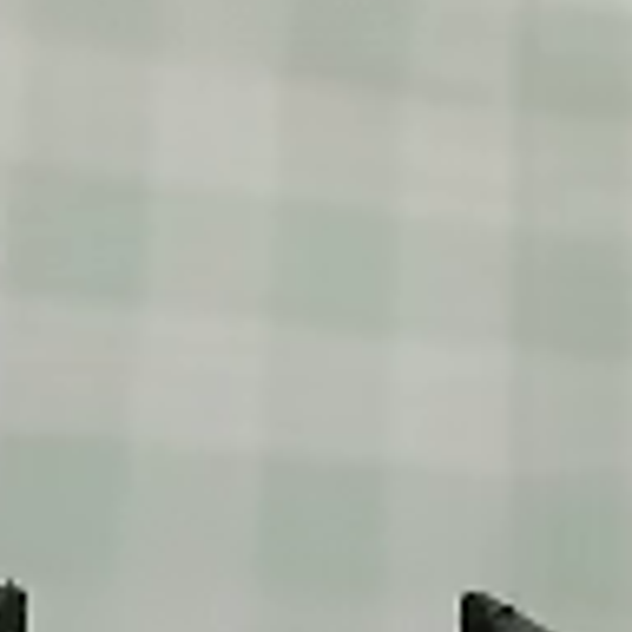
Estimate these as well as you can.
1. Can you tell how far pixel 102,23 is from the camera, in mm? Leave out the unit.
466
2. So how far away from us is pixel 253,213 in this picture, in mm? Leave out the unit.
466
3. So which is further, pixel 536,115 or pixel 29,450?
pixel 536,115
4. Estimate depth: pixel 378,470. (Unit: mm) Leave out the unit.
457
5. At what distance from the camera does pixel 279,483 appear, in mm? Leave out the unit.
447
